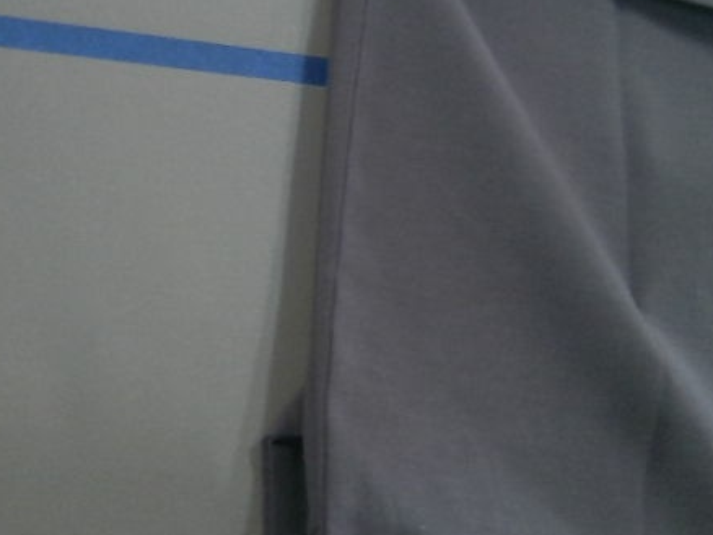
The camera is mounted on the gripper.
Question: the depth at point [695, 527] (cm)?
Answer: 23.3 centimetres

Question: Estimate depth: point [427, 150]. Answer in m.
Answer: 0.239 metres

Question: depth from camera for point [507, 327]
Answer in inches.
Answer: 9.1 inches

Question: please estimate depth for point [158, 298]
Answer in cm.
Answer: 20.0 centimetres

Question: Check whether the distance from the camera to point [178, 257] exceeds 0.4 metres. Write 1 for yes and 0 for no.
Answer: 0

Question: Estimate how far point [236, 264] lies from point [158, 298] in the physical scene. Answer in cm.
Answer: 2.4 centimetres

